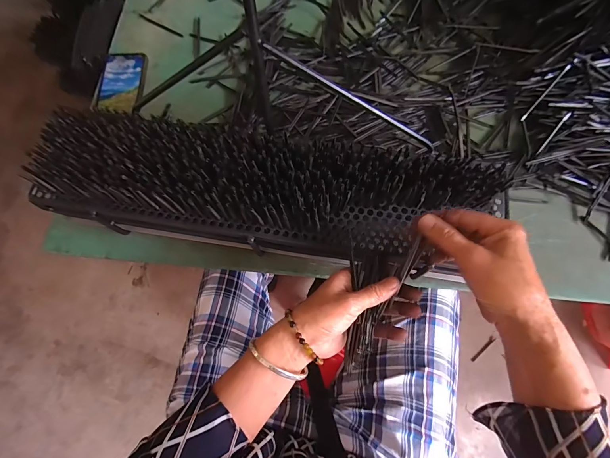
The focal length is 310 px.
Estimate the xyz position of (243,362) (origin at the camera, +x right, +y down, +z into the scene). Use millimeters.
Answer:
(-60, 129, 296)

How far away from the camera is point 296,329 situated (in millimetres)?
290

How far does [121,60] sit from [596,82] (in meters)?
0.79

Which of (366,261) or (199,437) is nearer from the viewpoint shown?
(199,437)

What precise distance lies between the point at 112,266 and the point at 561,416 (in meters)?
1.22

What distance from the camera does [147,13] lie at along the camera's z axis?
604 millimetres

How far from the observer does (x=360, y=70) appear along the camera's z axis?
53.0 cm

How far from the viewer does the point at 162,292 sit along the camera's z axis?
3.460ft

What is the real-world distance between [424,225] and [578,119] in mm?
387

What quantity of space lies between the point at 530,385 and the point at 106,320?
3.904ft

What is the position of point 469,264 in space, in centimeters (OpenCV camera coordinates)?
(14.3, 3.1, 26.5)

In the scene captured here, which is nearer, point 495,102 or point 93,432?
point 495,102

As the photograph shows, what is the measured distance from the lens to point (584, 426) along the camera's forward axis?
22.7 centimetres

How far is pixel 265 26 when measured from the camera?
570 mm

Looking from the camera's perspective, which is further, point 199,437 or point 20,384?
point 20,384

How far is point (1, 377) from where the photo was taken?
3.427ft

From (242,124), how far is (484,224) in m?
0.40

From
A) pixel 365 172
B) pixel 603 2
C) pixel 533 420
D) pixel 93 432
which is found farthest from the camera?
pixel 93 432

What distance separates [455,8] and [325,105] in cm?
31.6

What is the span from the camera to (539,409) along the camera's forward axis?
0.25m

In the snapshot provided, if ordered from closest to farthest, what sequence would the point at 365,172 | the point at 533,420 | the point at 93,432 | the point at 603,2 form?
the point at 533,420 → the point at 365,172 → the point at 603,2 → the point at 93,432

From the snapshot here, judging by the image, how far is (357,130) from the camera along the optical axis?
0.49 meters

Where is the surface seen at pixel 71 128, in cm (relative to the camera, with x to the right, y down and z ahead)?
(-29.7, -12.7, 38.8)
